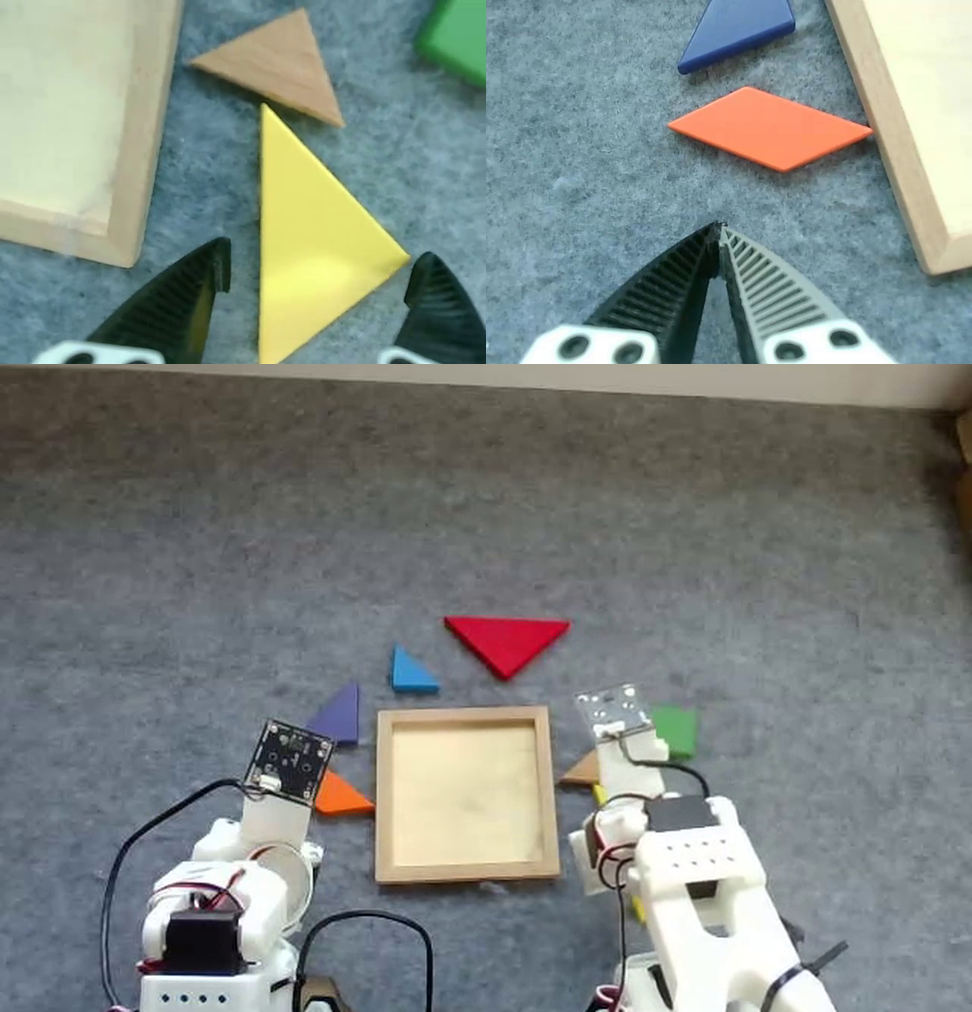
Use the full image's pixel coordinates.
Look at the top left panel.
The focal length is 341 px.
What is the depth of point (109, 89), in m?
0.103
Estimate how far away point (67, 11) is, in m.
0.097
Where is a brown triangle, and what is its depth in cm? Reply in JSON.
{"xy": [277, 63], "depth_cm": 9.5}
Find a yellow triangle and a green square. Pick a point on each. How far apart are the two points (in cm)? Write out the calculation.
Yellow triangle: pixel (303, 220), depth ~ 10.9 cm
Green square: pixel (455, 39), depth ~ 9.3 cm
Difference across the image ~ 6.4 cm
Depth difference = 10.9 - 9.3 = 1.6 cm
Total distance = sqrt(difference across the image**2 + depth difference**2) = sqrt(6.4**2 + 1.6**2) = 6.6 cm
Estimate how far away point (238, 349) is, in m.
0.131
